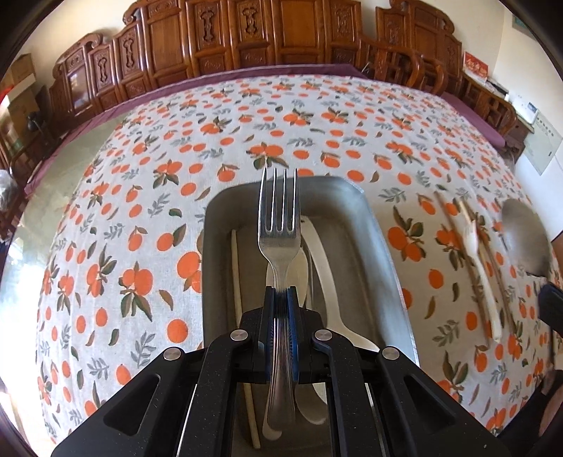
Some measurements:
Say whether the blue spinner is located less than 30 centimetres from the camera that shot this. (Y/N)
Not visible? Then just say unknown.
unknown
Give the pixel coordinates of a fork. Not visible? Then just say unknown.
(x=280, y=225)
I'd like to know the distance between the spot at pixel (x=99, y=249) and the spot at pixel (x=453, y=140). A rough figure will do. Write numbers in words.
sixty-four centimetres
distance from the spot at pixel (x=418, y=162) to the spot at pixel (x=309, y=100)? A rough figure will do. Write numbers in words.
twenty-four centimetres
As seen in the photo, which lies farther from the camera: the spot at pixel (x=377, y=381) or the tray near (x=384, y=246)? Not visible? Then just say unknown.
the tray near (x=384, y=246)
